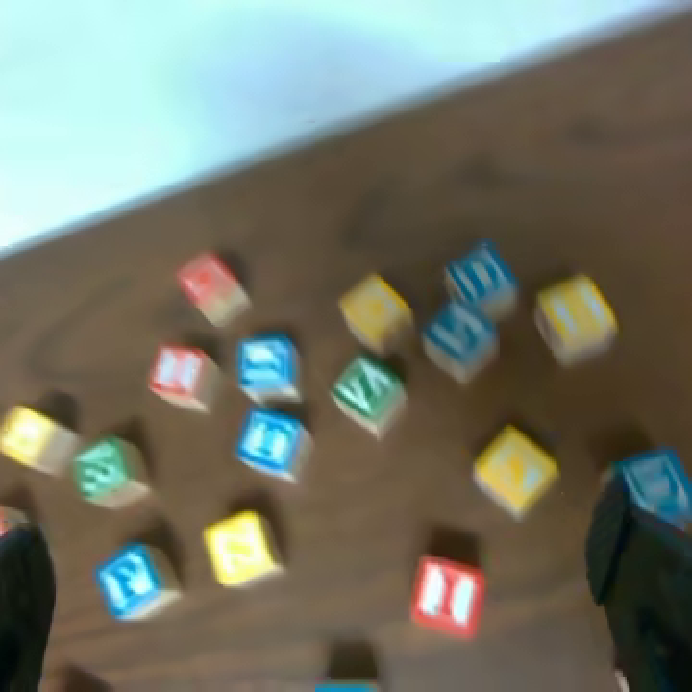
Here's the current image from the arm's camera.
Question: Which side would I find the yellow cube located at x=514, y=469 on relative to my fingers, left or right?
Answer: Right

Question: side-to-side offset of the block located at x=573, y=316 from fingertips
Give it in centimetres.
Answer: Right by 14.4 centimetres

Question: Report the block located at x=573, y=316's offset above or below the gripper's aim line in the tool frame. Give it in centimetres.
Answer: Down by 5.7 centimetres

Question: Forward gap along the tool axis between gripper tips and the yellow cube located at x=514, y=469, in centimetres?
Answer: 19.1 centimetres

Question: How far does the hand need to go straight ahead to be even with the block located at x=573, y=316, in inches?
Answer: 9.7 inches

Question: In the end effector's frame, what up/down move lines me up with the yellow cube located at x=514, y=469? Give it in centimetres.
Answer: Down by 11.9 centimetres

